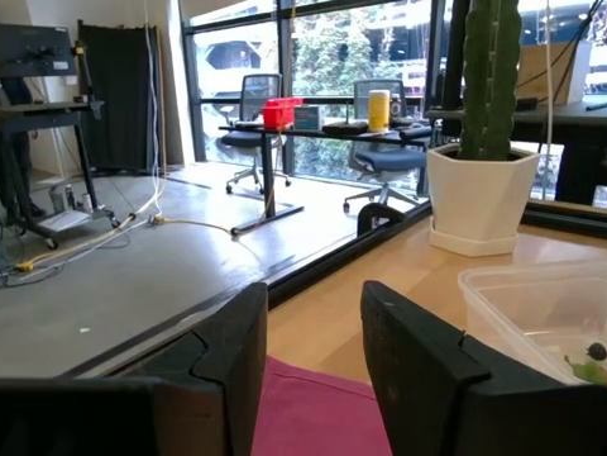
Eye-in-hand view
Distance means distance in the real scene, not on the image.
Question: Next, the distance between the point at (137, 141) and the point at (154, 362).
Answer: 13.5 feet

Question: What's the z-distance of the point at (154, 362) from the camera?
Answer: 0.2 feet

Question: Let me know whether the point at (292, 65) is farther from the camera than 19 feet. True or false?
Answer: false

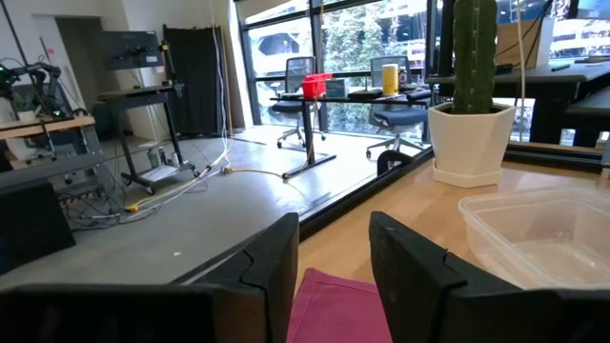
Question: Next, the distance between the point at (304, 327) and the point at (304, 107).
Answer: 8.9 feet

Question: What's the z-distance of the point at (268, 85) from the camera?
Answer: 14.1 feet

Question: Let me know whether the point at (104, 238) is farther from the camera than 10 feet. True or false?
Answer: false

